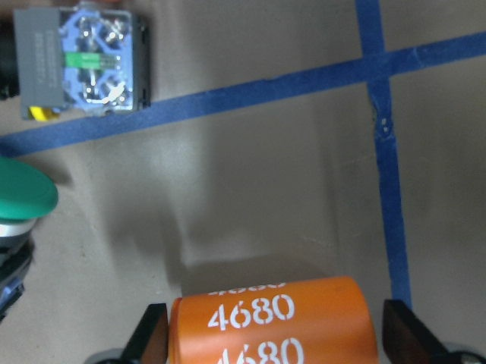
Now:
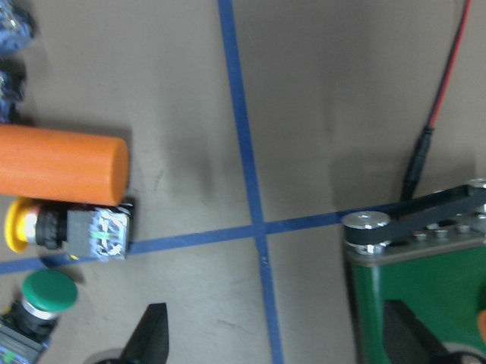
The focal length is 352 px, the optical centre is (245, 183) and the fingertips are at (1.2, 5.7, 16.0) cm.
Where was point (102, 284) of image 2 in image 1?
[102, 186]
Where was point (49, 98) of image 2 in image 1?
out of view
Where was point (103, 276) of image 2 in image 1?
[103, 170]
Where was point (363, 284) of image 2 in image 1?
out of view
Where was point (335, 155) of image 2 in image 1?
out of view
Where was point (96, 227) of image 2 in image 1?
[74, 44]
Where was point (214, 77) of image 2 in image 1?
out of view
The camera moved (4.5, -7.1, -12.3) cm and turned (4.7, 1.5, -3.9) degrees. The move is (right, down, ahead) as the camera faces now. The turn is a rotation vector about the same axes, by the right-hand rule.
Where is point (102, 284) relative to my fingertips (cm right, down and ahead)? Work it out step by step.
Same point in image 1: (102, 186)
Lens distortion: small
Corrected for the turn = (102, 186) rotated by (-4.7, -1.5, 3.9) degrees = (90, 205)
Parallax in y = 205 − 284 = -79 px
Pixels from centre = 205 − 183 = 22 px
Depth = (focal length × move down − pixels from centre × move ahead) / parallax = (352 × (-7.1) − 22 × (-12.3)) / (-79) = (-2499.2 − (-270.6)) / (-79) = -2228.6 / (-79) = 28.2 cm
Right of the camera = (x − centre x) × depth / focal length = (102 − 245) × 28.2 / 352 = -11.5 cm
Down from the camera = (y − centre y) × depth / focal length = (284 − 183) × 28.2 / 352 = 8.1 cm
Offset = (right, down, depth) − fingertips = (-11.5, 8.1, 28.2) − (1.2, 5.7, 16.0) = (-12.7, 2.4, 12.2) cm
Between the fingers? no
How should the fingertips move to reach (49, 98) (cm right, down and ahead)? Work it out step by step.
Same point in image 1: out of view, so can't triangulate
Depth ≈ 25.1 cm
Right of the camera = (x − centre x) × depth / focal length = (49 − 245) × 25.1 / 352 = -14.0 cm
Down from the camera = (y − centre y) × depth / focal length = (98 − 183) × 25.1 / 352 = -6.1 cm
Offset = (right, down, depth) − fingertips = (-14.0, -6.1, 25.1) − (1.2, 5.7, 16.0) = (-15.2, -11.8, 9.1) cm
Between the fingers? no
